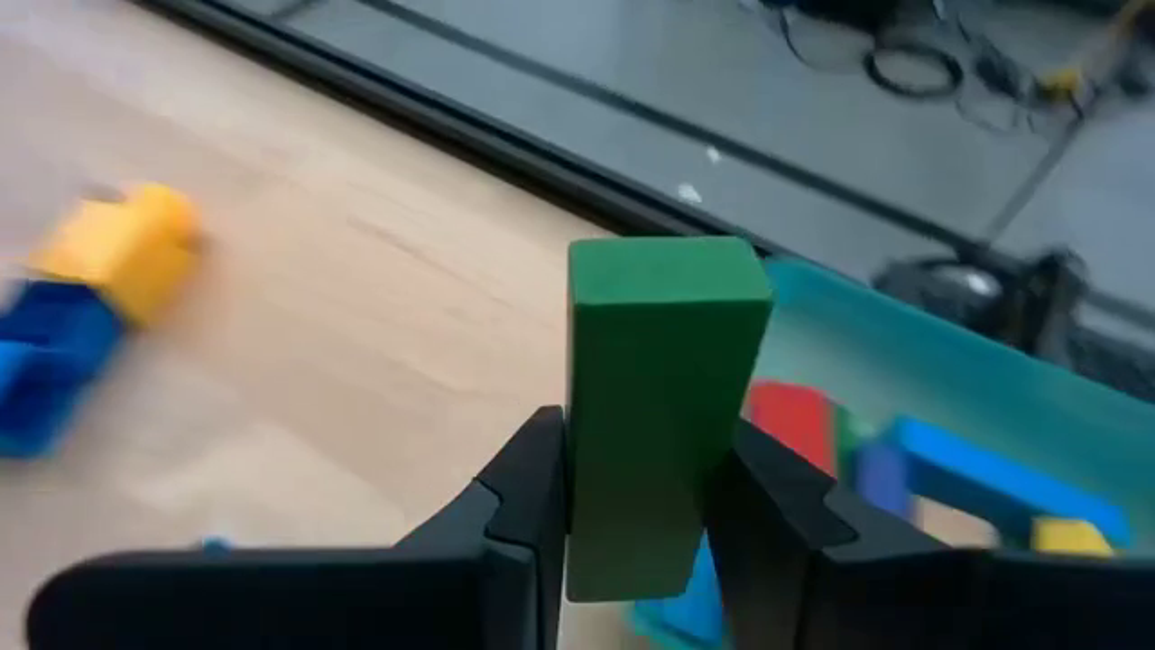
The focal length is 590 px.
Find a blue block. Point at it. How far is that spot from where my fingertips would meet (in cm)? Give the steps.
Where the fingertips would meet: pixel (637, 427), depth ≈ 10.9 cm
Blue block: pixel (960, 475), depth ≈ 19.9 cm
Forward = object depth - fingertip depth = 19.9 - 10.9 = 9.0 cm
Right of the fingertips ≈ 12.0 cm
Down from the fingertips ≈ 3.2 cm
Total distance = √(forward² + right² + down²) = √(9.0² + 12.0² + 3.2²) = 15.3 cm
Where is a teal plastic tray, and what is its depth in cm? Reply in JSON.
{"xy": [896, 362], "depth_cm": 20.4}
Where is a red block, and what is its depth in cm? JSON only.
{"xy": [791, 408], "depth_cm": 18.9}
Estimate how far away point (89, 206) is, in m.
0.240
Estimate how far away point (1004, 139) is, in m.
1.705
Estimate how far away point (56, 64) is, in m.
0.337
